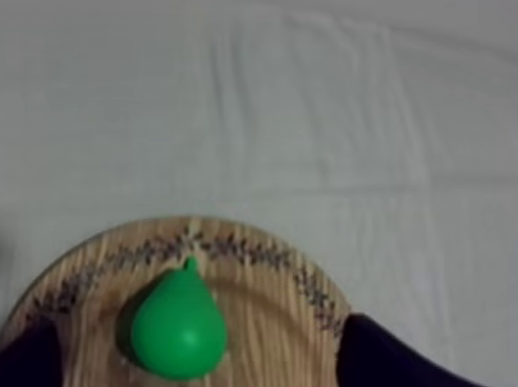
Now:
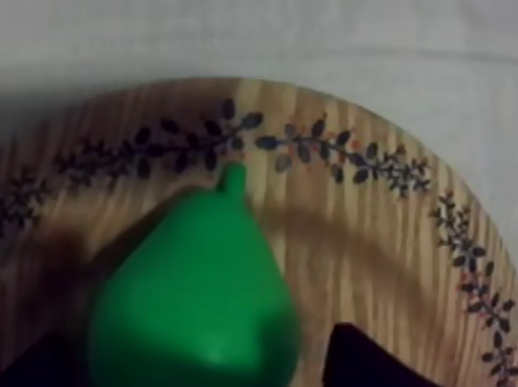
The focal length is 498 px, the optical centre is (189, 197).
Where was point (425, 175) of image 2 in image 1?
[288, 259]
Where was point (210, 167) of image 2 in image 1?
[179, 259]
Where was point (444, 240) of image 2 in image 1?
[302, 292]
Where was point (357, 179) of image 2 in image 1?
[251, 263]
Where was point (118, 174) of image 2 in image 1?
[135, 262]
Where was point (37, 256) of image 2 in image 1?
[97, 302]
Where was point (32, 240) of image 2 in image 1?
[95, 295]
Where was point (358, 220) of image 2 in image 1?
[253, 283]
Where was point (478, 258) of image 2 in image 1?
[325, 300]
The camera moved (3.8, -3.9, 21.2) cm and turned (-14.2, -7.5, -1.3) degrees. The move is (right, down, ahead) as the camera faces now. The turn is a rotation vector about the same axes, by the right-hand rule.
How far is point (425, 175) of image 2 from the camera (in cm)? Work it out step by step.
In image 1: (288, 259)
Lens distortion: too large to triangulate
Estimated depth ≈ 20.6 cm
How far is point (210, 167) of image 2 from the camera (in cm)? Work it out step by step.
In image 1: (179, 259)
Lens distortion: small
Without the rotation = (179, 259) rotated by (14.2, 7.5, 1.3) degrees = (245, 135)
Disparity in x = 245 − 210 = 35 px
Pixels from centre = 245 − 189 = 56 px
Depth = (focal length × move right − pixels from centre × move ahead) ÷ disparity = (498 × 3.8 − 56 × 21.2) ÷ 35 = (1892.4 − 1187.2) ÷ 35 = 705.2 ÷ 35 = 20.1 cm
